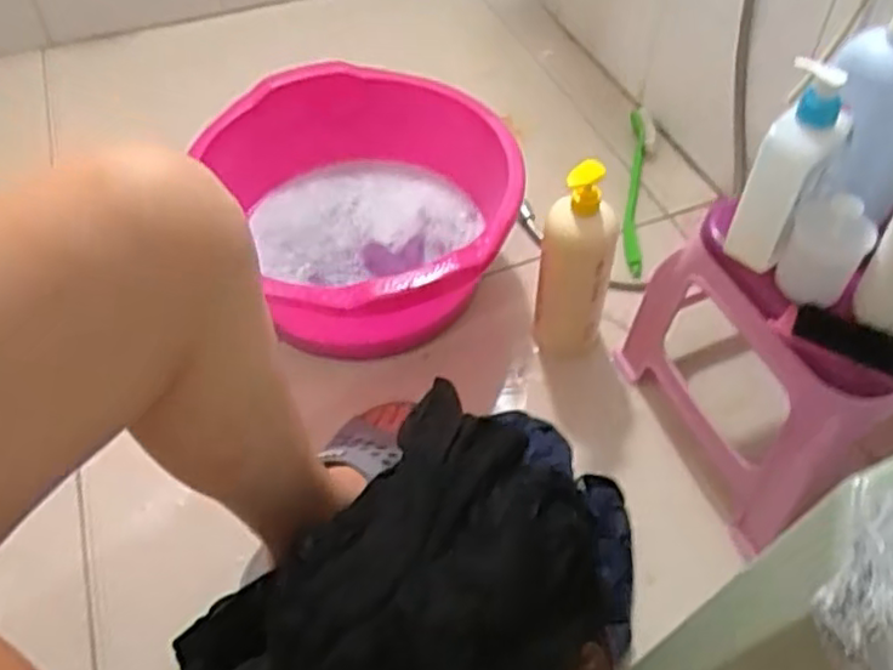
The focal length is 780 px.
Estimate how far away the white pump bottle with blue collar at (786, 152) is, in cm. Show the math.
Edges: (836, 67), (752, 270)
Real size parallel to the image plane ≈ 18.7 cm
Size in pixels = √((836 - 752)² + (270 - 67)²) = 220 px
Depth = focal length · real size / size in pixels = 780 · 18.7 / 220 = 66.3 cm
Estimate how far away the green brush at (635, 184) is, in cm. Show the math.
Edges: (637, 107), (630, 276)
Real size parallel to the image plane ≈ 25.4 cm
Size in pixels = √((637 - 630)² + (276 - 107)²) = 169 px
Depth = focal length · real size / size in pixels = 780 · 25.4 / 169 = 117.2 cm
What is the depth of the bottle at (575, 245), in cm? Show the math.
Edges: (591, 158), (566, 357)
Real size parallel to the image plane ≈ 23.1 cm
Size in pixels = √((591 - 566)² + (357 - 158)²) = 201 px
Depth = focal length · real size / size in pixels = 780 · 23.1 / 201 = 89.6 cm
